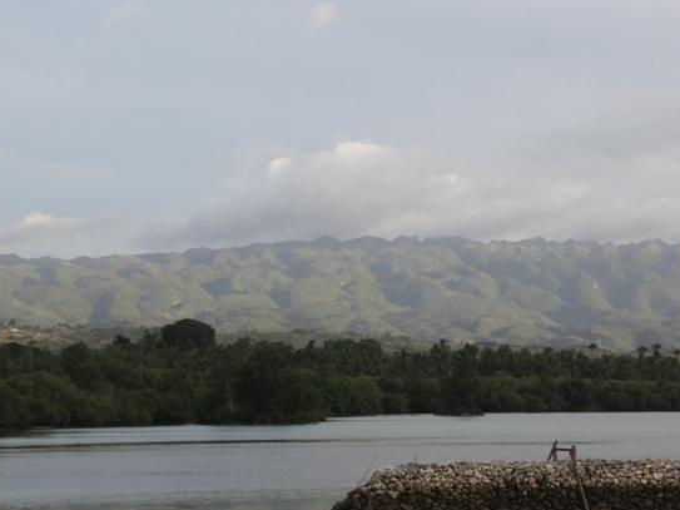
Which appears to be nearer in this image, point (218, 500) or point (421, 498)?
point (421, 498)

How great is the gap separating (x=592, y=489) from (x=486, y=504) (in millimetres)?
4291

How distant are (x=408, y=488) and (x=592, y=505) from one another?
285 inches

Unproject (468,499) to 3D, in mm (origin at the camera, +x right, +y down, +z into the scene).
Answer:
(5053, 9583, 41343)

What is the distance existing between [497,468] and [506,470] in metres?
0.59

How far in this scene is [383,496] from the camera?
41660mm

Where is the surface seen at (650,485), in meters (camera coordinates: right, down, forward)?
(12.33, 9.16, 41.57)

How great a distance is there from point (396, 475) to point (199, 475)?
2961cm

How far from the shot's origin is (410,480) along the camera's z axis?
42.0 meters

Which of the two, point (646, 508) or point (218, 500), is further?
point (218, 500)

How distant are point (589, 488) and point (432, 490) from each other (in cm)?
621

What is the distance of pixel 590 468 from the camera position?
43.0 m

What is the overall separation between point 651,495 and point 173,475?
36.9 metres

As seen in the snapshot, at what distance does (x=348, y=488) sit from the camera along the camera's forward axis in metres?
56.7

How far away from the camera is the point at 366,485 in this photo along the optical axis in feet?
139

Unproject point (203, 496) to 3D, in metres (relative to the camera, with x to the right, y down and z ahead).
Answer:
(-6.87, 12.20, 53.79)

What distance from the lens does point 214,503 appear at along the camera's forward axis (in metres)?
50.3

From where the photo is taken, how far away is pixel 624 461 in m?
44.6

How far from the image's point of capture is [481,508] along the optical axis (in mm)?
41221

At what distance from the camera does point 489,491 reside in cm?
4153
